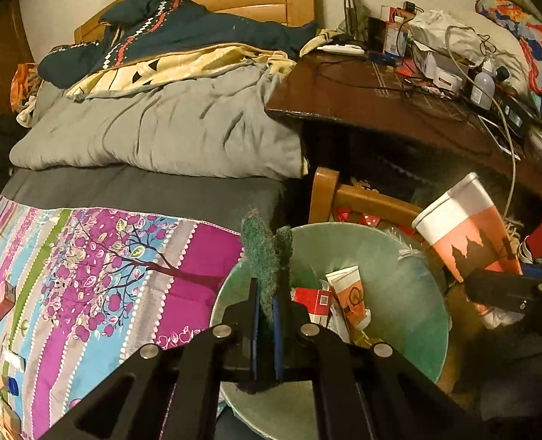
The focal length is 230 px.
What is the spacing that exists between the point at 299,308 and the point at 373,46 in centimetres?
100.3

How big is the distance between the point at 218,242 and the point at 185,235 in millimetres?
51

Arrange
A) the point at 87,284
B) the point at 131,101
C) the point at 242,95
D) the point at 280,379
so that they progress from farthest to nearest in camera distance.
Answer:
the point at 131,101, the point at 242,95, the point at 87,284, the point at 280,379

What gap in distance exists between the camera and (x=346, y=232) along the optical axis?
26.1cm

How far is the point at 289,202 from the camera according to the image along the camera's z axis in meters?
0.407

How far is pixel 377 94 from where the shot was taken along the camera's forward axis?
1.221 feet

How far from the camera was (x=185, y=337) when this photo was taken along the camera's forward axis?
23.5cm

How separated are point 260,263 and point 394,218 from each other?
0.869 ft

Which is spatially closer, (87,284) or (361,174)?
(87,284)

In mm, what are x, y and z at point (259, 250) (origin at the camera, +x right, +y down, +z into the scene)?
(-6, 15, 113)

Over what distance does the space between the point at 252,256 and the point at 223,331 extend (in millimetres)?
46

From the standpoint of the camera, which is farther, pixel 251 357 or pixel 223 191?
pixel 223 191

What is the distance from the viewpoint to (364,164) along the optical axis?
50.1 centimetres

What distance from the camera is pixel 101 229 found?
349 mm

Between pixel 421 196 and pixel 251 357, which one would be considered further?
pixel 421 196

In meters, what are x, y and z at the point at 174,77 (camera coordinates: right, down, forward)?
(-0.261, -0.396, 0.514)

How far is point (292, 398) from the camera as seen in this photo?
210 mm

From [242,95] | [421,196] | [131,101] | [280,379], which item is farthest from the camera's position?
[131,101]

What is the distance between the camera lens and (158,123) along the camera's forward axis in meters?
0.386

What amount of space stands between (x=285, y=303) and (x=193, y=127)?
0.367 m

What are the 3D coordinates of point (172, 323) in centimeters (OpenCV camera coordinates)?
(-11.9, 12.5, 24.5)

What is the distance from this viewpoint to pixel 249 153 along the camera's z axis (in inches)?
14.37

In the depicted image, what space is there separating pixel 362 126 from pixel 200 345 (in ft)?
1.113
